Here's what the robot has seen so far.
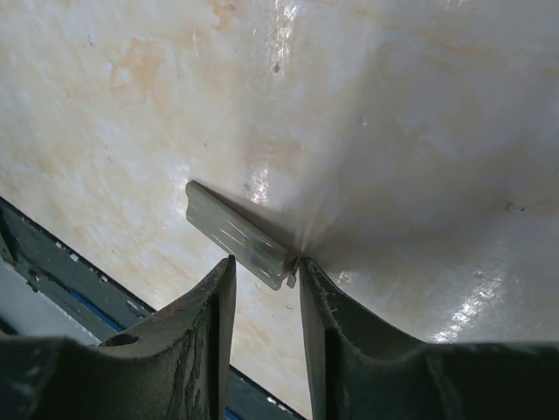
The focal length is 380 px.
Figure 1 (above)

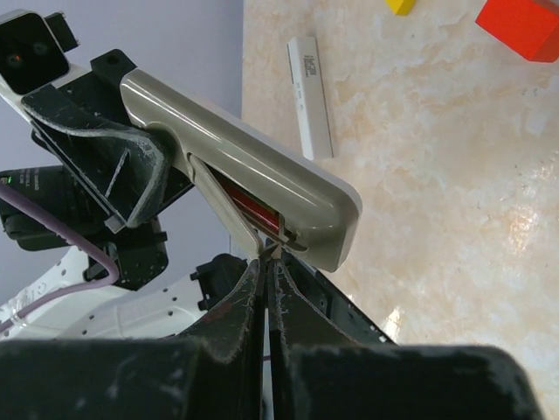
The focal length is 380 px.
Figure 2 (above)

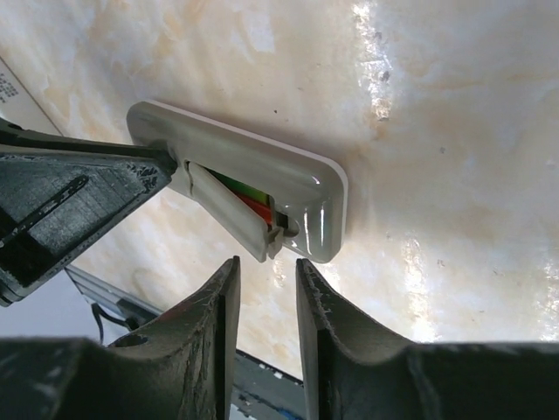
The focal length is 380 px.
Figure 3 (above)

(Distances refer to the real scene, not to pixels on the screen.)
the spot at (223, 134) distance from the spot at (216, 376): 11 cm
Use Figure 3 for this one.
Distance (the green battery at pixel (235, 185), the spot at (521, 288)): 12 cm
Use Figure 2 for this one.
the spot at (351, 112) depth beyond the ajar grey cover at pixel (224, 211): 26 cm
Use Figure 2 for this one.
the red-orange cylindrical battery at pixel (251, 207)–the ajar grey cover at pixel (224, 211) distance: 1 cm
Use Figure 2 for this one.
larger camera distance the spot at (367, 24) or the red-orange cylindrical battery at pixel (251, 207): The spot at (367, 24)
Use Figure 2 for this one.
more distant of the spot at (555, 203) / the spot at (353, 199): The spot at (555, 203)
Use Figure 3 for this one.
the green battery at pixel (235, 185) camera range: 17 cm
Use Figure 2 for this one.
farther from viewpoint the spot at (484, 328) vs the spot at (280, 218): The spot at (484, 328)
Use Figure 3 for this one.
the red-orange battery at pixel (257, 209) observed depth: 17 cm
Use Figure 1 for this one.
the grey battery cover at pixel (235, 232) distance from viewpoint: 16 cm
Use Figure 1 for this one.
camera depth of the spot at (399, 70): 9 cm
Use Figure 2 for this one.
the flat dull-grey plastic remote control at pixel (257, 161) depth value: 14 cm
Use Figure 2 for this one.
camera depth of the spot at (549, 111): 24 cm
